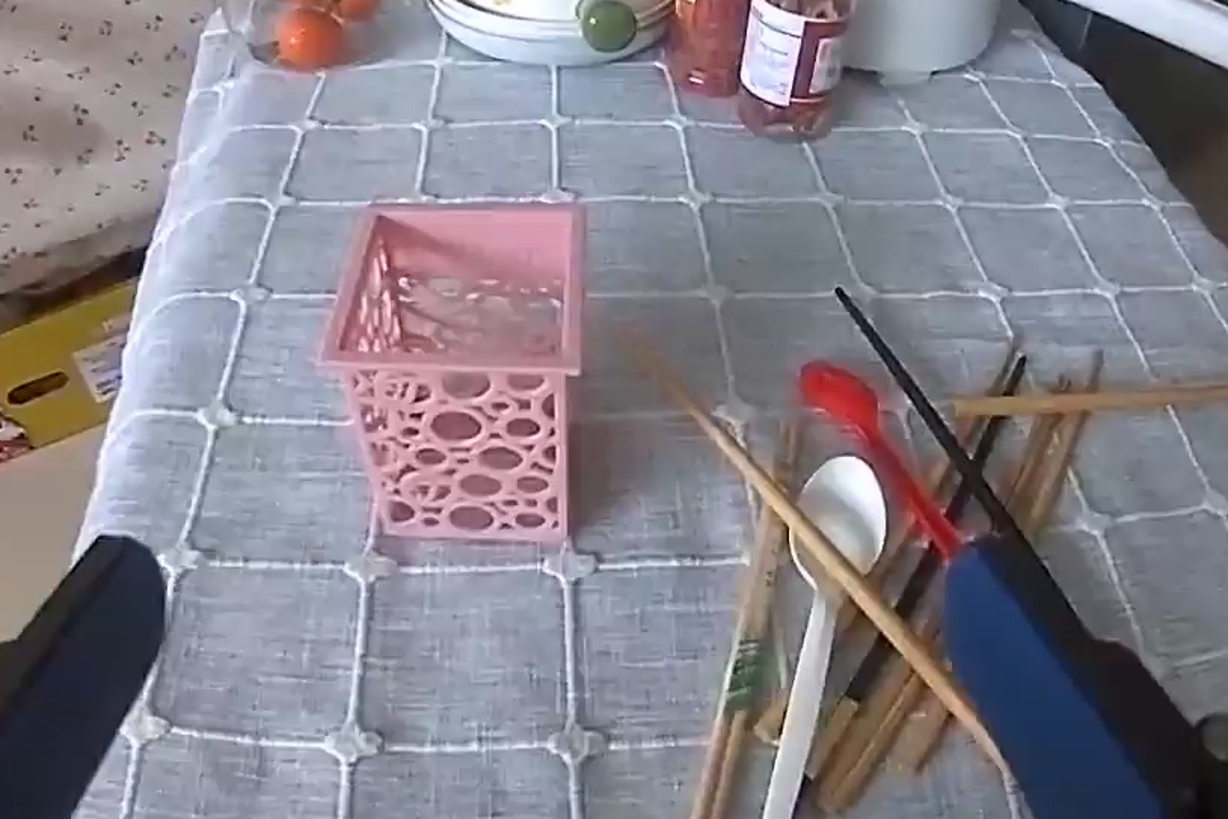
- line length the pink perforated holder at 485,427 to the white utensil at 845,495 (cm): 14.4
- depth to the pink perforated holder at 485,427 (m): 0.284
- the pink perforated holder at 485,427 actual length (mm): 118
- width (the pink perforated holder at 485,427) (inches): 2.9
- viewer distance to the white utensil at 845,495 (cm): 33.1
